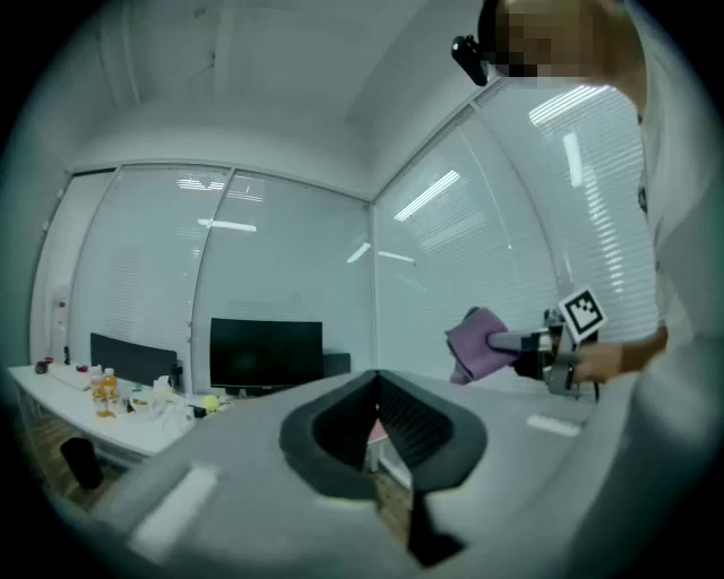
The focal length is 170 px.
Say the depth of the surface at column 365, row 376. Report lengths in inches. I'd say 3.8 in.
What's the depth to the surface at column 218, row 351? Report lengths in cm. The depth is 72.6 cm.
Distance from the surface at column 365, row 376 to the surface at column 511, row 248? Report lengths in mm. The distance is about 819 mm.
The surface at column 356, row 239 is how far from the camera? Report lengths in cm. The depth is 151.9 cm.
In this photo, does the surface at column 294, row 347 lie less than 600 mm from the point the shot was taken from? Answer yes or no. no
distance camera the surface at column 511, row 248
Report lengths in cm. It's 59.6 cm away.
